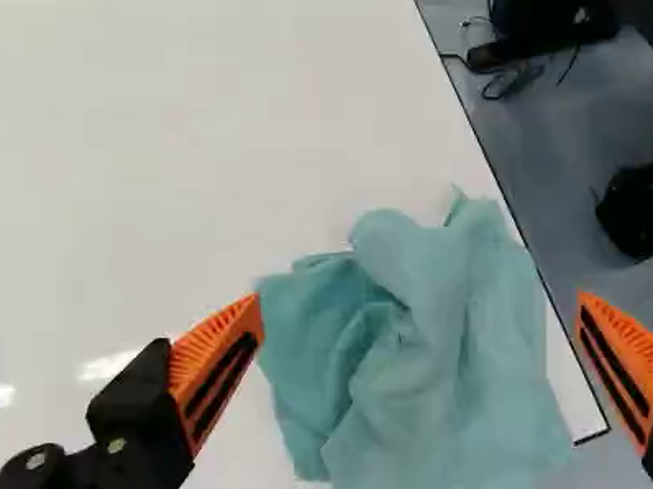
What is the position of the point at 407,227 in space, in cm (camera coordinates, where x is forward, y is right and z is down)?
(26.3, 5.6, -1.1)

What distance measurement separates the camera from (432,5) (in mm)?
1456

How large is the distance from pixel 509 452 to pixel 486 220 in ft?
0.504

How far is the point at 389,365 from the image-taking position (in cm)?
25.7

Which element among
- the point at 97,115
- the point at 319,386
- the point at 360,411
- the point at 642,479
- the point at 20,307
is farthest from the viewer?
the point at 642,479

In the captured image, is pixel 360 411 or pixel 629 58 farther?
pixel 629 58

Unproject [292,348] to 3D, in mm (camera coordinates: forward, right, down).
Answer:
(320, -23, 79)

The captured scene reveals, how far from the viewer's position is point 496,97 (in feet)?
4.160

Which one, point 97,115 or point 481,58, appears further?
point 481,58

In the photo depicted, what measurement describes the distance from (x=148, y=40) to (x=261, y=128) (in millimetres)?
201

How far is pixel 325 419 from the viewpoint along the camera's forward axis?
11.28 inches

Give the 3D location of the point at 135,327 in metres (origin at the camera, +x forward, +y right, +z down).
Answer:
(0.376, -0.155, 0.068)

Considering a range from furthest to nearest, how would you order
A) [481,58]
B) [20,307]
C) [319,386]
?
[481,58]
[20,307]
[319,386]

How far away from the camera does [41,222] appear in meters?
0.434

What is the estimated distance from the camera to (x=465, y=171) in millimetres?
360

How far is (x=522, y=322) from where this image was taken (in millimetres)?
255

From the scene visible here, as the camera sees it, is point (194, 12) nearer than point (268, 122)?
No

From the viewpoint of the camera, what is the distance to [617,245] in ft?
3.283

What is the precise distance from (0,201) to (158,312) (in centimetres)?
21.7

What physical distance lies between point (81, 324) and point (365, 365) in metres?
0.258

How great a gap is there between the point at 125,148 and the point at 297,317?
26.7 cm

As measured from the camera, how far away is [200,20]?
0.497 metres

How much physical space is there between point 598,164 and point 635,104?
31.1 centimetres
